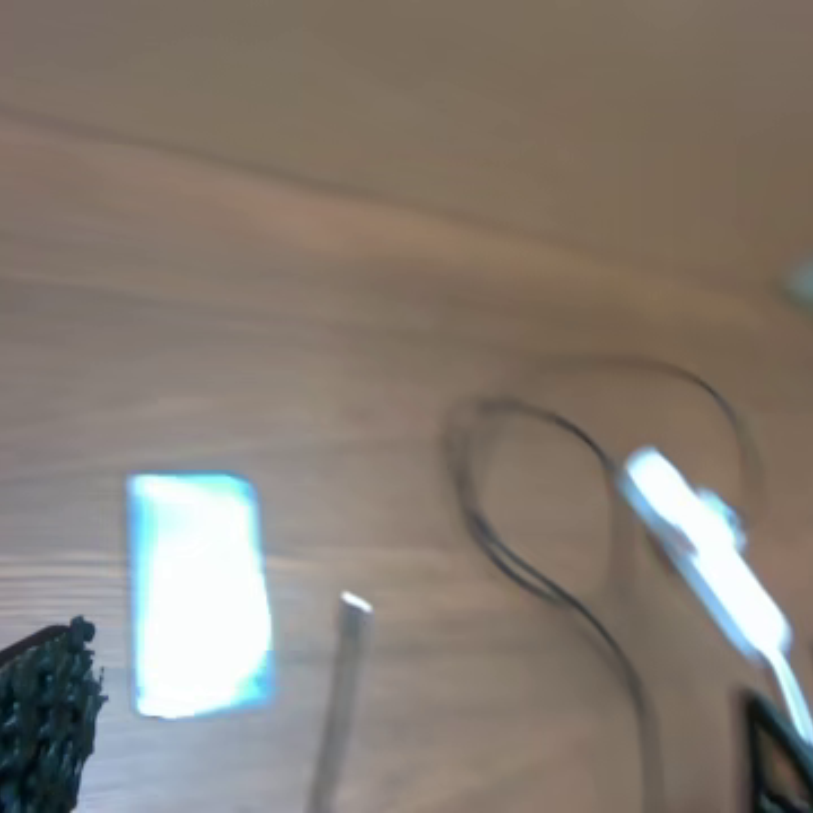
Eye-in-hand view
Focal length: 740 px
If the gripper were to line up with the phone, would it shift left or right?
[a] right [b] left
b
